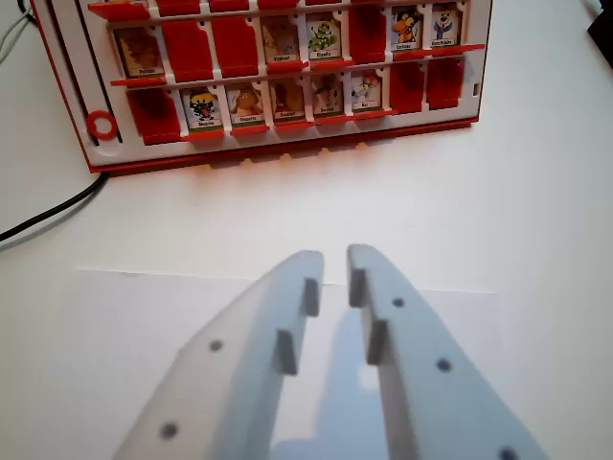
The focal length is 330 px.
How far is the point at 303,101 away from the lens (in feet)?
0.83

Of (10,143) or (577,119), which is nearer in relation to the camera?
(10,143)

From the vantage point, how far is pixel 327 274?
9.17 inches

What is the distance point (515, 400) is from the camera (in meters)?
0.21

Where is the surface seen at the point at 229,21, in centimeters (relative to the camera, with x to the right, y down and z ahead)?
(-5.2, -13.0, 21.6)

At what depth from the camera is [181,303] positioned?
0.724ft

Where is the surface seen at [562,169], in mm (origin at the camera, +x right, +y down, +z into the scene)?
(209, -43, 275)

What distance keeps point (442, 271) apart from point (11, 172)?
327mm

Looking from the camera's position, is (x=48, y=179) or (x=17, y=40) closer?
(x=48, y=179)

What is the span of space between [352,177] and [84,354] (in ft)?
0.71

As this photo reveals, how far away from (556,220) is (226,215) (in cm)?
25.3

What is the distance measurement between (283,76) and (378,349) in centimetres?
21.3

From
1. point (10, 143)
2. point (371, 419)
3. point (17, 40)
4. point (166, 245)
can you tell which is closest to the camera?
point (371, 419)

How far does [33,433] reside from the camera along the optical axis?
7.38 inches

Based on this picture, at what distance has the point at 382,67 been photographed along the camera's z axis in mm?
247

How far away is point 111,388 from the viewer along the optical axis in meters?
0.20

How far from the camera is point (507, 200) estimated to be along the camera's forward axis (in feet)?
0.86

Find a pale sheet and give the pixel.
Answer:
(105,316)

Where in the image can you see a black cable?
(56, 210)
